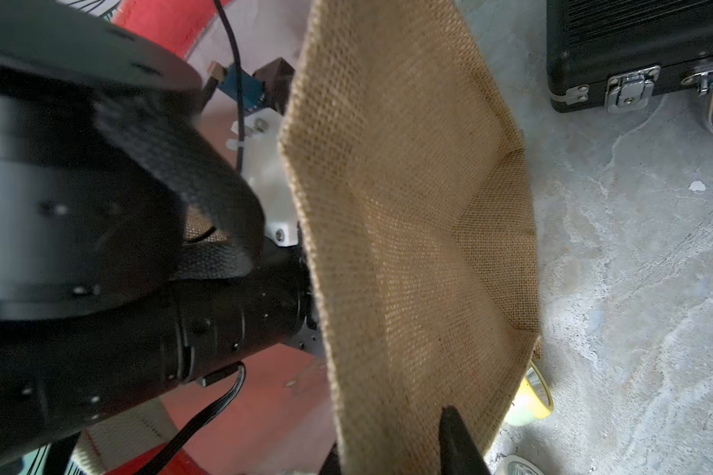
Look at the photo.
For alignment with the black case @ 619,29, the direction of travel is right.
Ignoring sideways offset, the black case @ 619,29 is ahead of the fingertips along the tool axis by 17.6 cm.
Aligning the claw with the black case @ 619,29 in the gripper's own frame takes 14.4 cm to the right and 12.0 cm up.
